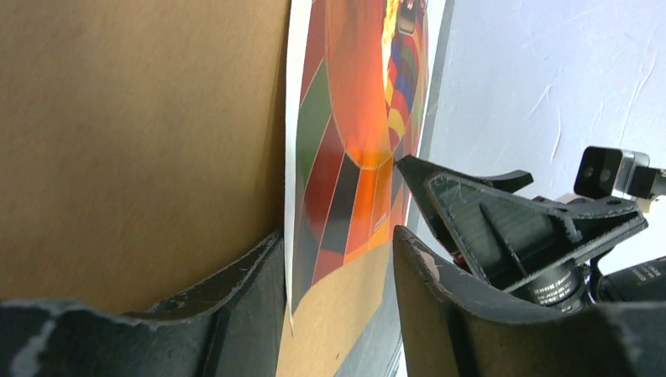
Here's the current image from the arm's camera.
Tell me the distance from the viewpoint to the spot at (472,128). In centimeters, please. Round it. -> 52 centimeters
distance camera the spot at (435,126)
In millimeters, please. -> 537 millimeters
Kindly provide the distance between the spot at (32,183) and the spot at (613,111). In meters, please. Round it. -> 0.57 meters
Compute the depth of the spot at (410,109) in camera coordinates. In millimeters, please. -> 318 millimeters
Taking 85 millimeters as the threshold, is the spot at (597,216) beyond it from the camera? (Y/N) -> Y
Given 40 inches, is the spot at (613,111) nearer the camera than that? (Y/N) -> Y
